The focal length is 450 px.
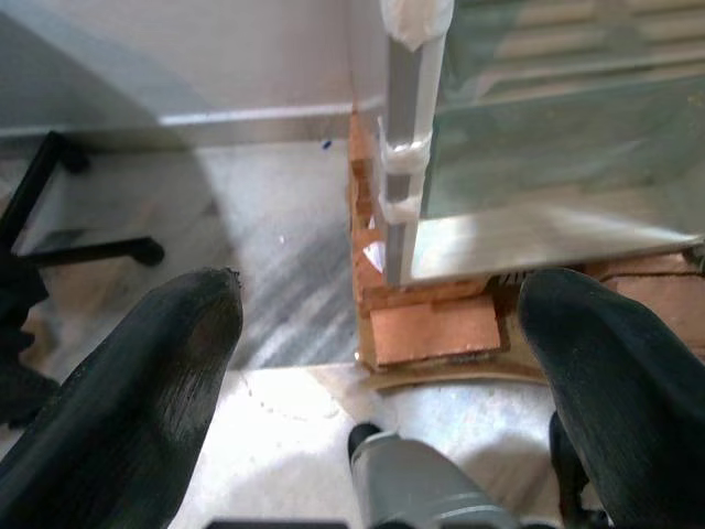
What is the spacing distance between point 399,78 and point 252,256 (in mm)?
637

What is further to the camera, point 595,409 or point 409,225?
point 409,225

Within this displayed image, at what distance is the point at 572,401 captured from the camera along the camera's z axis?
0.08 metres

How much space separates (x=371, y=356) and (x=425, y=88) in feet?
1.74

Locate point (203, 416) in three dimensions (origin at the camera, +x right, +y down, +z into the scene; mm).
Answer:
(-28, 28, 82)

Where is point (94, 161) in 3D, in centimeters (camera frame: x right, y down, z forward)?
(-53.4, -21.4, 91.3)

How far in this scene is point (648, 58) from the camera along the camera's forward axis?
367 millimetres

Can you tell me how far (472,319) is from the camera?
0.70 metres

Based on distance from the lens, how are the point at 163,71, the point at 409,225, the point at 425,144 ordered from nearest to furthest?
the point at 425,144 → the point at 409,225 → the point at 163,71

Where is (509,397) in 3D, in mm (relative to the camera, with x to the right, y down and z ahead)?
(249, 212, 722)

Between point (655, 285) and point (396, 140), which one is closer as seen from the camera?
point (396, 140)

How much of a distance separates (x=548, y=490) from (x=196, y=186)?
2.664 feet

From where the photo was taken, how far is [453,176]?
0.50 meters

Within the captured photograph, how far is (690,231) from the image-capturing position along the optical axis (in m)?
0.56

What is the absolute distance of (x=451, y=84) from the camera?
37.5cm

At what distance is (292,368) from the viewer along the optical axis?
2.486 ft

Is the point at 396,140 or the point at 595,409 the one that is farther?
the point at 396,140

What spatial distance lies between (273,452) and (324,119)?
23.48 inches

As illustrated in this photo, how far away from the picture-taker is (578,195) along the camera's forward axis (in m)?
0.58

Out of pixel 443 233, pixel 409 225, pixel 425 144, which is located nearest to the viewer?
pixel 425 144

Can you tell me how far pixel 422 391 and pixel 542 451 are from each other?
203mm

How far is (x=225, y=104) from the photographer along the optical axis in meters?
0.82

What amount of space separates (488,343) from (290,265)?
0.37 metres
